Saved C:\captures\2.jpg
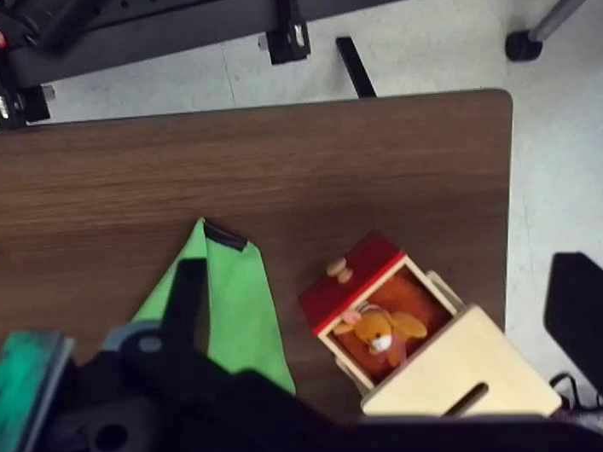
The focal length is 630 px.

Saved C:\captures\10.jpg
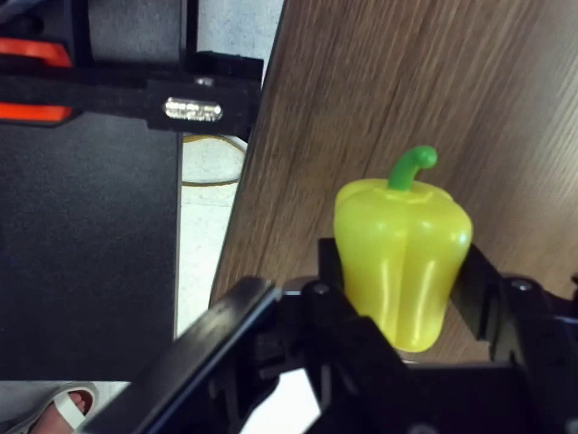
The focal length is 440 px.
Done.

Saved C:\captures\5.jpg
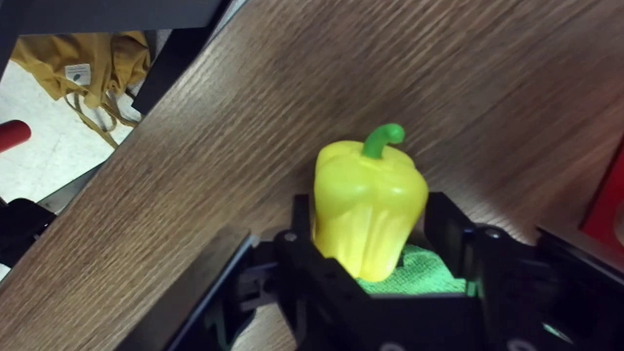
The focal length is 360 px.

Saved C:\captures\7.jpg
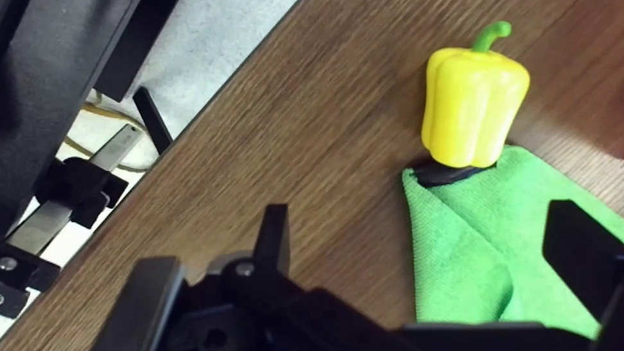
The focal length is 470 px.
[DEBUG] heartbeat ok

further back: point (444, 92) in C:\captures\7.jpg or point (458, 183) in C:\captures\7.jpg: Point (458, 183) in C:\captures\7.jpg.
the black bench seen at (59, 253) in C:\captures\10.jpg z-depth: 22.4 cm.
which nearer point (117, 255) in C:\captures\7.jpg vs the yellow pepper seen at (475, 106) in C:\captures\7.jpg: The yellow pepper seen at (475, 106) in C:\captures\7.jpg.
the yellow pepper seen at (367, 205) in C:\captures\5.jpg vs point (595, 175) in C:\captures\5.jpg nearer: The yellow pepper seen at (367, 205) in C:\captures\5.jpg.
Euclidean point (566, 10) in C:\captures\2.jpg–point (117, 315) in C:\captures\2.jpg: 96.9 cm.
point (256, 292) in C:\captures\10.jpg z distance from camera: 11.9 cm.
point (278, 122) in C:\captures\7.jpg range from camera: 25.7 cm.
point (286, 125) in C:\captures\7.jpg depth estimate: 25.8 cm.
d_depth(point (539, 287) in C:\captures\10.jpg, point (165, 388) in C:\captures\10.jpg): 3.4 cm.
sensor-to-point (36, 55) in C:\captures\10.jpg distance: 16.2 cm.
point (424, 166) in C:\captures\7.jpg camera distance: 26.7 cm.
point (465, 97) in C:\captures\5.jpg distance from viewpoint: 15.8 cm.
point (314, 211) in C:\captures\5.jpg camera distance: 17.3 cm.
